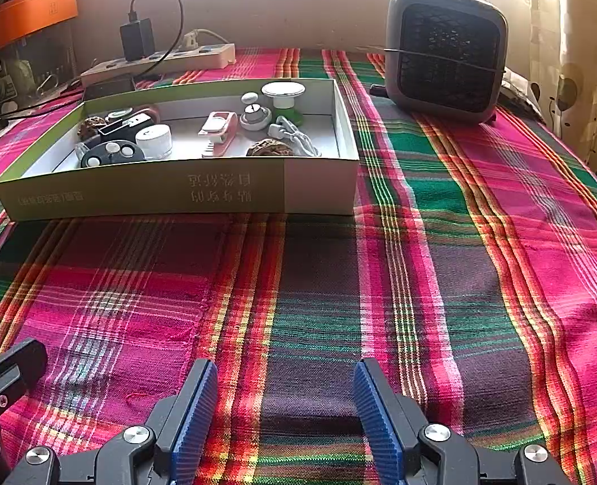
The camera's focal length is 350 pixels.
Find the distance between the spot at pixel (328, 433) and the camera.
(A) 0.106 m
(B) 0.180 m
A

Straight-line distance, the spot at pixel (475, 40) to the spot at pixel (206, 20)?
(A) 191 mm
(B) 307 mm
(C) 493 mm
C

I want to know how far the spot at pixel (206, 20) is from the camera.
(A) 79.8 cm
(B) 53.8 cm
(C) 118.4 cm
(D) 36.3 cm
B

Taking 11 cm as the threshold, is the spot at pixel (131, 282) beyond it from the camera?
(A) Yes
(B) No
A

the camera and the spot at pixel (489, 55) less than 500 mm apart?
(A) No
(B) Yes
B

